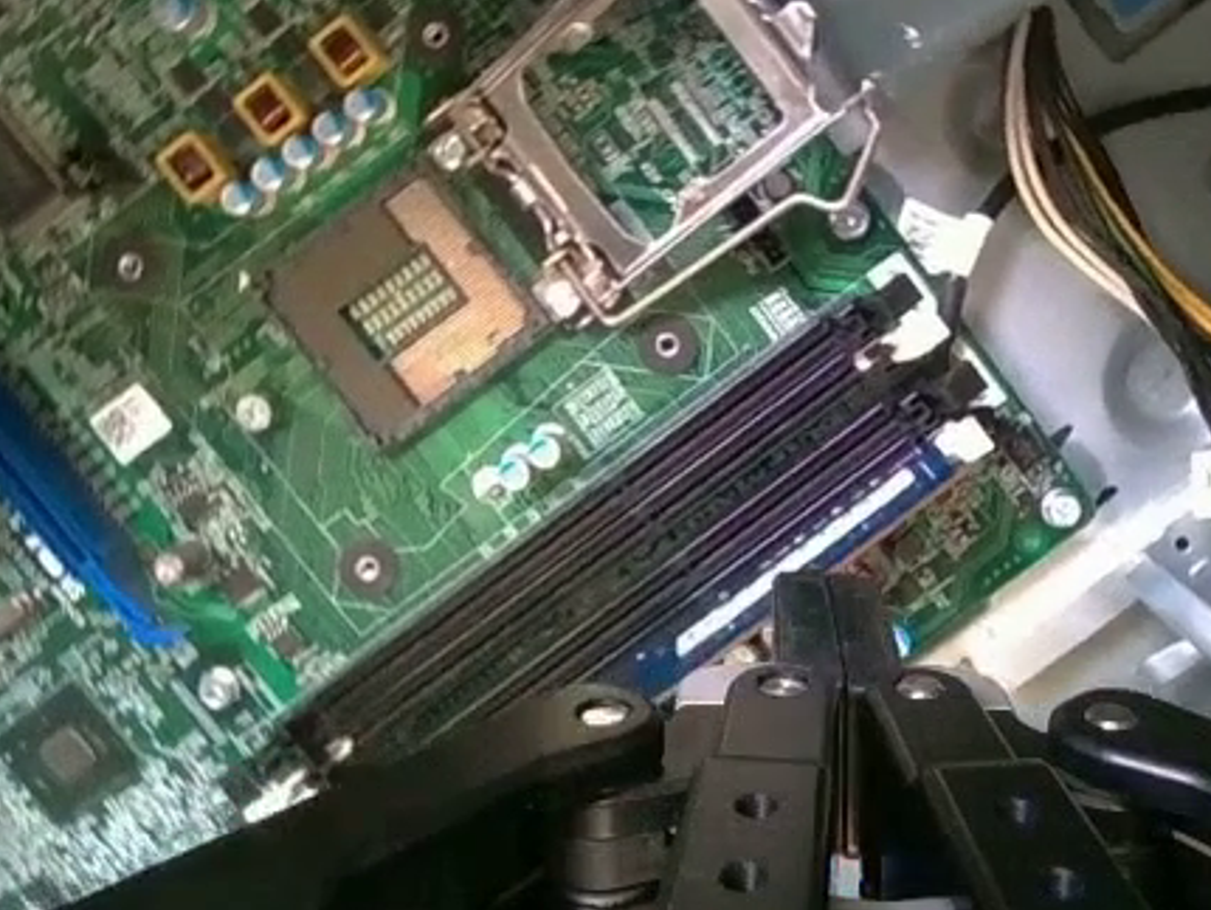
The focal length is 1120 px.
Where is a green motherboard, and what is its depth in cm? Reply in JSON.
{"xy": [74, 111], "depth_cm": 21.4}
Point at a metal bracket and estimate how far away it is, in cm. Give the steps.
Location: (494, 131)
Opposite edges: (549, 243), (807, 7)
Span in pixels = √((807 - 549)² + (243 - 7)²) = 350 px
Real span ≈ 6.5 cm
Distance = focal length × real span / span in pixels = 1120 × 6.5 / 350 = 20.8 cm
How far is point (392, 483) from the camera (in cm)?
22.1
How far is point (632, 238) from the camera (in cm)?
20.9
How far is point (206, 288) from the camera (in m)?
0.217
